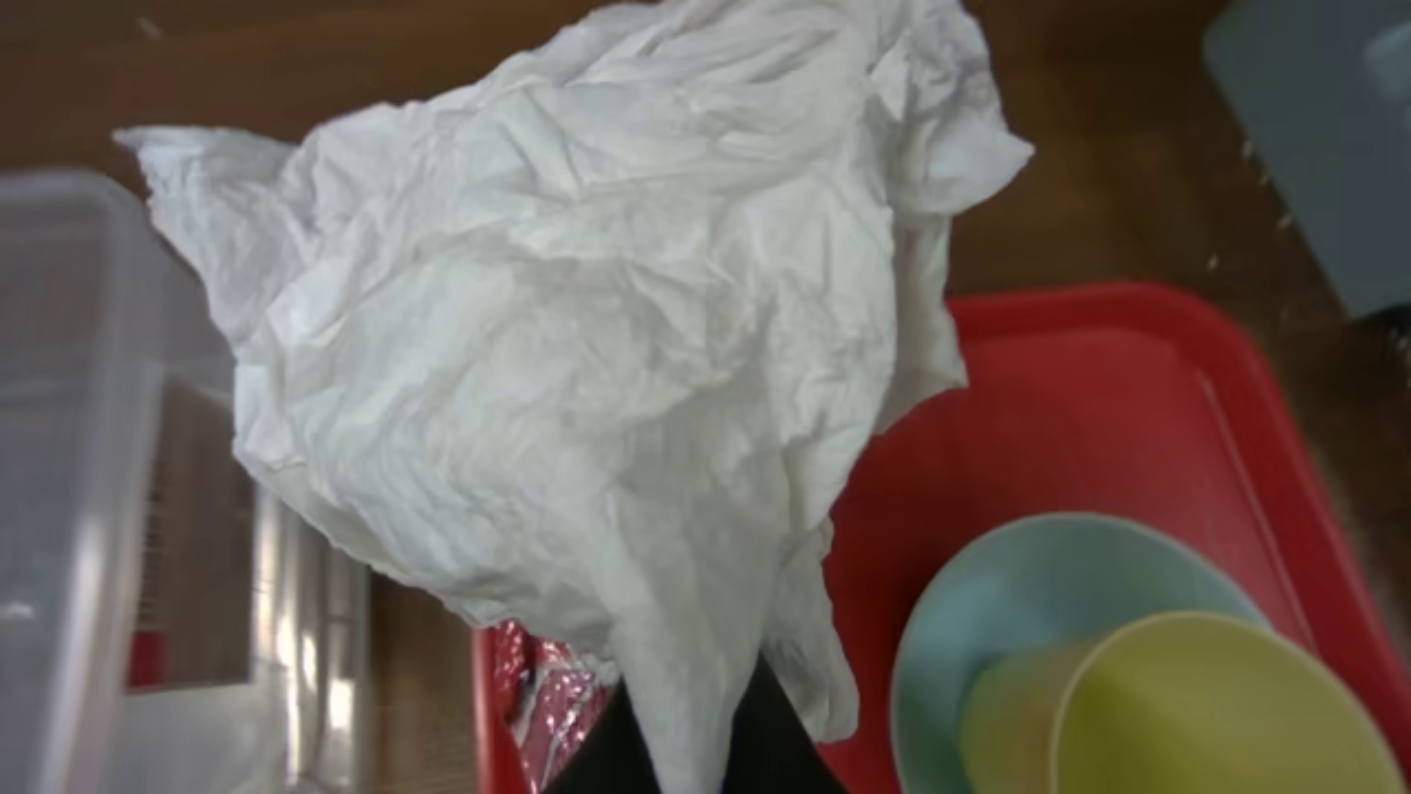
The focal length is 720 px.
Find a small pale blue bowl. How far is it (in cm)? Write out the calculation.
Location: (1065, 574)
Endpoints: (890, 713), (1184, 547)
Span in pixels = sqrt((1184 - 890)^2 + (713 - 547)^2) = 338 px
Actual span: about 9.9 cm
Distance = focal length * actual span / span in pixels = 720 * 9.9 / 338 = 21.1 cm
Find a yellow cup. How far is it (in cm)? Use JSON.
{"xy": [1182, 706], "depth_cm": 18.3}
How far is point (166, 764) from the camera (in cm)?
17.2
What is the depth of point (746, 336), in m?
0.089
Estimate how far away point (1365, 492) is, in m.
0.268
